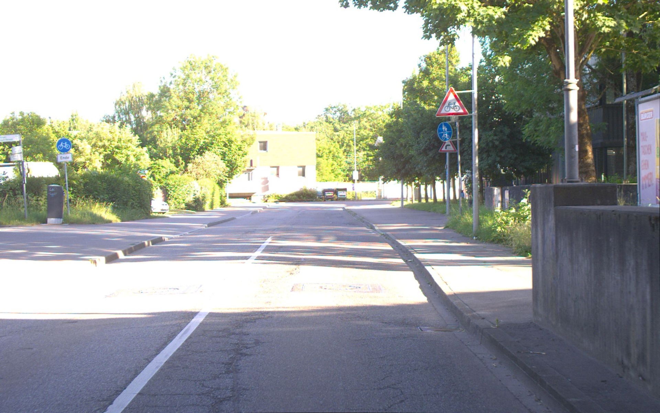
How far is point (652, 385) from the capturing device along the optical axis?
7.89 meters

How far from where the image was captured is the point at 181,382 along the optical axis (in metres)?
9.49

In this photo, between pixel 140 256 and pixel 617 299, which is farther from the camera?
pixel 140 256

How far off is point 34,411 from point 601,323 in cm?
440

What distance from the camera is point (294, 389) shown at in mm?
9232

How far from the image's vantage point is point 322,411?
832cm

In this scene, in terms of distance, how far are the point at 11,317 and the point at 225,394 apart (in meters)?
7.39

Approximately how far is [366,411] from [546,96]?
3627cm

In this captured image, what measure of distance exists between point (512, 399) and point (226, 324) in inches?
200

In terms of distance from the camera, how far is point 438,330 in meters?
13.5

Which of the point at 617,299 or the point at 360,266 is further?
the point at 360,266

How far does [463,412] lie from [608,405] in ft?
3.39

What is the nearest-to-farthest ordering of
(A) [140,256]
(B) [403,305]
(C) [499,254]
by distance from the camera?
1. (B) [403,305]
2. (C) [499,254]
3. (A) [140,256]

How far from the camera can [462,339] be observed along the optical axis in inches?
497

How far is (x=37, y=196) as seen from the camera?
49644 millimetres

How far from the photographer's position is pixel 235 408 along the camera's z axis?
330 inches

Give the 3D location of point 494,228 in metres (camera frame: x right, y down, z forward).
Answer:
(4.12, 0.64, 29.08)

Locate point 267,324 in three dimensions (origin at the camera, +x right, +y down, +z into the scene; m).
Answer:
(-0.69, 1.39, 13.52)

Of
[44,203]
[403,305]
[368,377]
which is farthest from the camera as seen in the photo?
[44,203]

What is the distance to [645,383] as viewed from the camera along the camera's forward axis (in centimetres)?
818

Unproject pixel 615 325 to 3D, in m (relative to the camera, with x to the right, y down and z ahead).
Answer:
(2.18, 0.92, 8.92)

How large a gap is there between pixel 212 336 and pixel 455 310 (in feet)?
13.9
